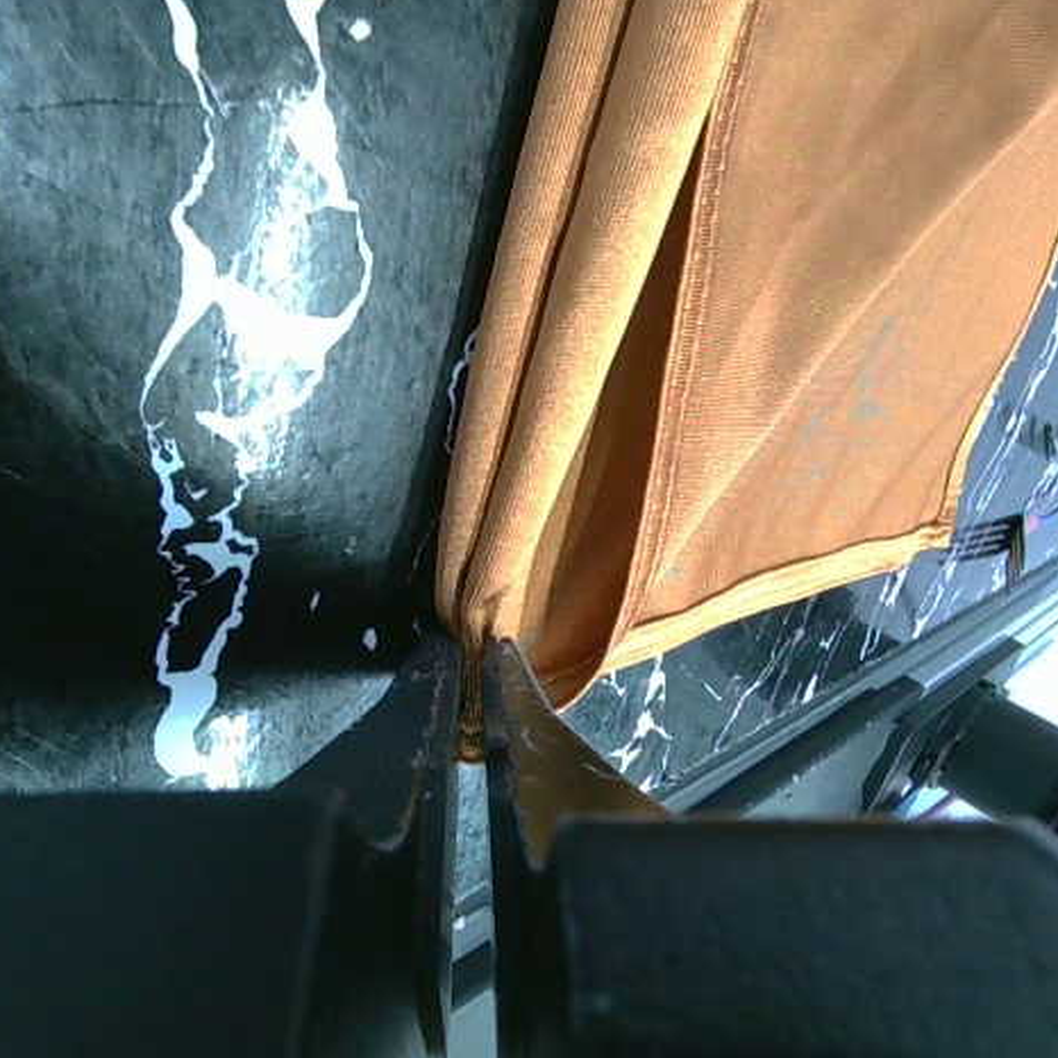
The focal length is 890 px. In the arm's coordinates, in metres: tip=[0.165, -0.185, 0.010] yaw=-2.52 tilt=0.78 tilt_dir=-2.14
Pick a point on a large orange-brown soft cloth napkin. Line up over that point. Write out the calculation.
Large orange-brown soft cloth napkin: at (793, 205)
Spot straight below the gripper: (475, 656)
Offset right in the image ~ 0.071 m
Offset up in the image ~ 0.062 m
Image right, in the arm's axes = (cos(yaw), sin(yaw)) = (cos(-2.52), sin(-2.52)) = (-0.813, -0.582)
Image up, in the arm's axes = (-sin(yaw), cos(yaw)) = (0.582, -0.813)
Move = offset right * image right + offset up * image up = 0.071 * (-0.813, -0.582) + 0.062 * (0.582, -0.813) = (-0.022, -0.092) m
Goal = tip + move = (0.165, -0.185) + (-0.022, -0.092) = (0.143, -0.277) m
Length of the move = sqrt((-0.022)**2 + (-0.092)**2) = 0.095 m
Already lined up (within 0.02 m)? 0.095 >= 0.02, so no
